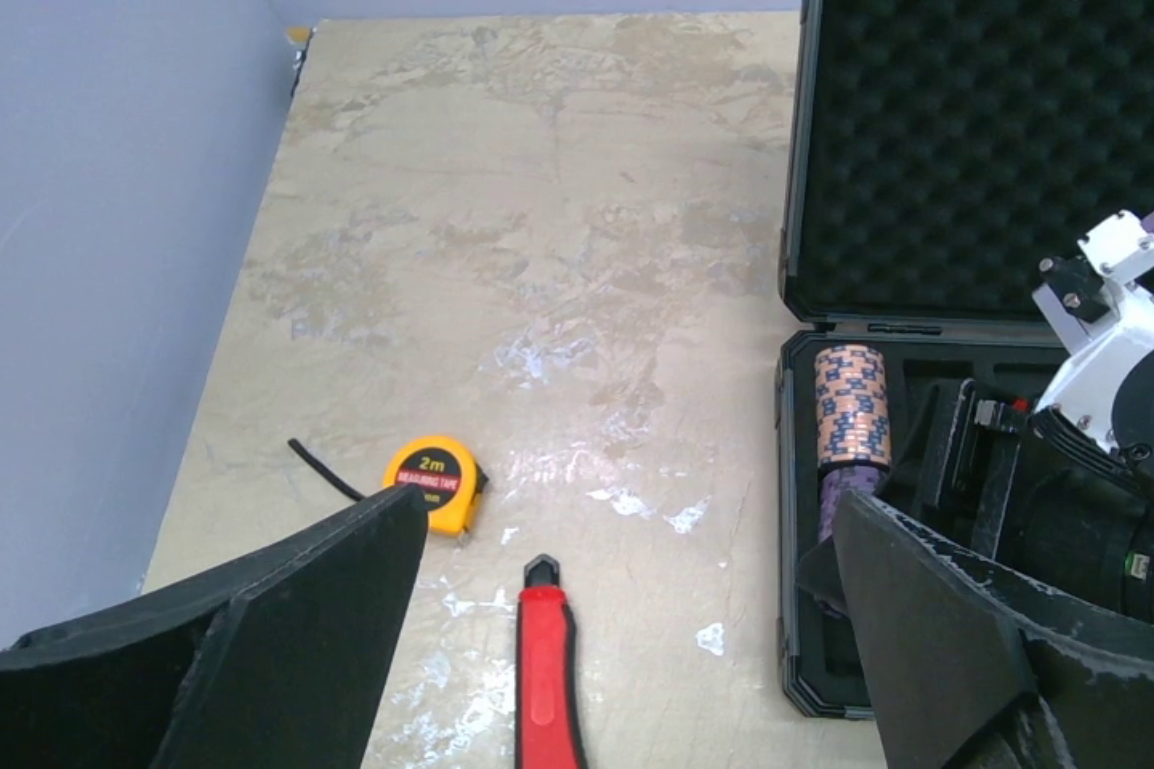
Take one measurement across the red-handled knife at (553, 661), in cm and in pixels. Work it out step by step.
Physical size ≈ 3.0 cm
Opposite edges: (518, 661), (574, 661)
Size in pixels = 574 - 518 = 56 px
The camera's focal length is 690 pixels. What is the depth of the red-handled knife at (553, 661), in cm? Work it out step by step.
Distance = focal length × physical size / size in pixels = 690 × 3.0 / 56 = 37.0 cm
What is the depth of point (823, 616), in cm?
34.7
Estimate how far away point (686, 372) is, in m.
0.460
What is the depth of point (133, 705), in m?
0.066
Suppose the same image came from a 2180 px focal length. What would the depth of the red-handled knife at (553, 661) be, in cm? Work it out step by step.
Distance = focal length × physical size / size in pixels = 2180 × 3.0 / 56 = 116.8 cm
